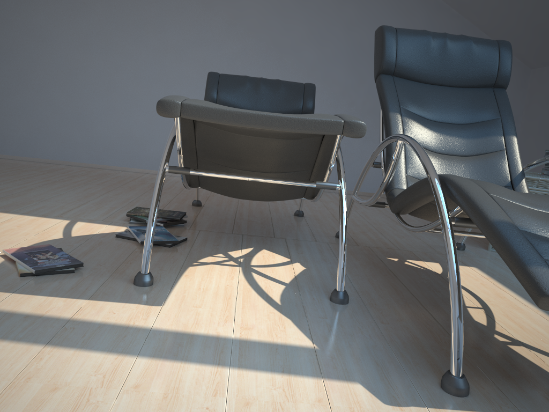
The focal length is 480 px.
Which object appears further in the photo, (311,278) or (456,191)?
(311,278)

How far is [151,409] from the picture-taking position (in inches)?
41.7

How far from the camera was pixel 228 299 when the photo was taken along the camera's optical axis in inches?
69.3

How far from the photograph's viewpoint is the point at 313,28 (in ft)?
15.8

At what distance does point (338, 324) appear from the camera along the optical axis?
1.64m

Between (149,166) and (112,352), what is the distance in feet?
12.7

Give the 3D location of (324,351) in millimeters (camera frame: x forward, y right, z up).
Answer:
(1428, 149, -437)

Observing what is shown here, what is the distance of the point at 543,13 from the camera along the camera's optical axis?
12.9 ft

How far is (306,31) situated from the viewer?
4.81 meters

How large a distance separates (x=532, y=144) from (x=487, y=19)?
4.33ft

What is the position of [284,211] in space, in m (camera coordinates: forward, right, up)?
(3.67, 0.08, -0.04)

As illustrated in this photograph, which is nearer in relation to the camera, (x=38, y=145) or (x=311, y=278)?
(x=311, y=278)

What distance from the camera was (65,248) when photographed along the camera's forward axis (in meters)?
2.15

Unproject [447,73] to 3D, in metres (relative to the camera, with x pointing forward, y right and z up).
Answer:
(2.58, 0.94, 0.72)

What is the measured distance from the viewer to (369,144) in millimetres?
5032

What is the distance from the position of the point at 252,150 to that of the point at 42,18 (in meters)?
3.77

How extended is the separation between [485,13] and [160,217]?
3.71 metres

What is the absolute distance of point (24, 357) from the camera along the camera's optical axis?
47.9 inches

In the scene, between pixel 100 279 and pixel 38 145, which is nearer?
pixel 100 279

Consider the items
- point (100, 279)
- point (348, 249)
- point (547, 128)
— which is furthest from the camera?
point (547, 128)

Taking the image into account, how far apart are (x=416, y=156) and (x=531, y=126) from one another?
129 inches

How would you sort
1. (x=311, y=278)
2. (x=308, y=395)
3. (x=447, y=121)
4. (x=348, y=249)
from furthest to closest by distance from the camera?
(x=348, y=249), (x=447, y=121), (x=311, y=278), (x=308, y=395)

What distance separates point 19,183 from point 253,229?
6.45 feet
